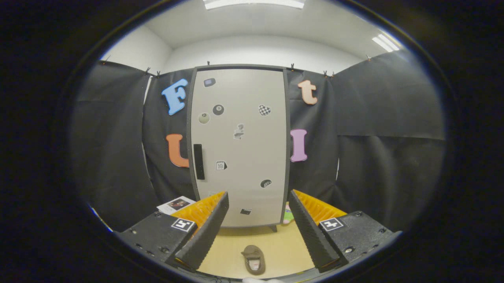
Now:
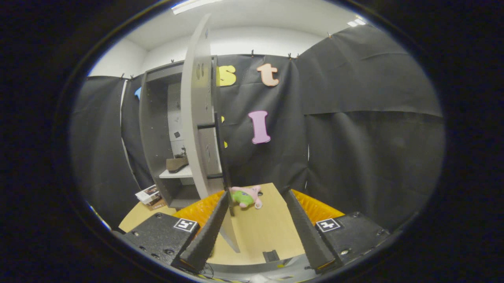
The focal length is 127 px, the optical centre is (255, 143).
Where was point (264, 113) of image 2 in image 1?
[304, 132]
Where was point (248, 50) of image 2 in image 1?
[288, 63]
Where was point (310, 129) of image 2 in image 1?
[342, 148]
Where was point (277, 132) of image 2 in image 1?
[312, 150]
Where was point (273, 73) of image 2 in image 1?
[312, 91]
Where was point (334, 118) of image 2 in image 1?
[368, 140]
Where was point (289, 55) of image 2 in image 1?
[324, 72]
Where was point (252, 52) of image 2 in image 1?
[292, 65]
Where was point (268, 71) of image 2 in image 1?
[308, 89]
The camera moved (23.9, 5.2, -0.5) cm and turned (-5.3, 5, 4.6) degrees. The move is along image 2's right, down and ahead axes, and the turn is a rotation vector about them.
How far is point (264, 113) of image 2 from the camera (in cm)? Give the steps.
In image 1: (304, 132)
Lens distortion: too large to triangulate
Depth ≈ 107.5 cm
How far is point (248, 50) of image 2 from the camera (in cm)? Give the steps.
In image 1: (288, 63)
Lens distortion: too large to triangulate
Depth ≈ 97.8 cm
